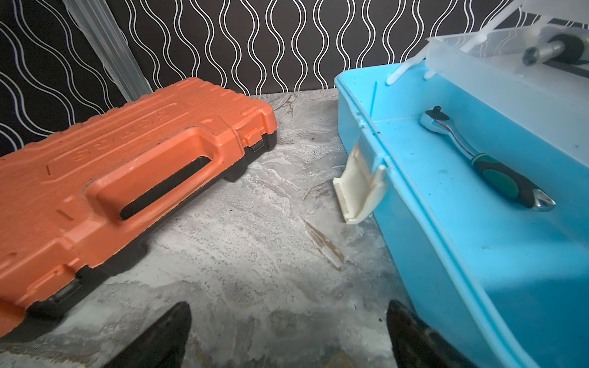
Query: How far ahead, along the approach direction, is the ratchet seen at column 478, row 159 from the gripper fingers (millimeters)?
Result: 132 mm
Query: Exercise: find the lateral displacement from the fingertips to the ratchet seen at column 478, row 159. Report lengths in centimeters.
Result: right 19.3 cm
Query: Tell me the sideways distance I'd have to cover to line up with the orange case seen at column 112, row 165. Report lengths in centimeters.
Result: left 15.8 cm
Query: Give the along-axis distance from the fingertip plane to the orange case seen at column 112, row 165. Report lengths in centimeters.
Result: 10.4 cm
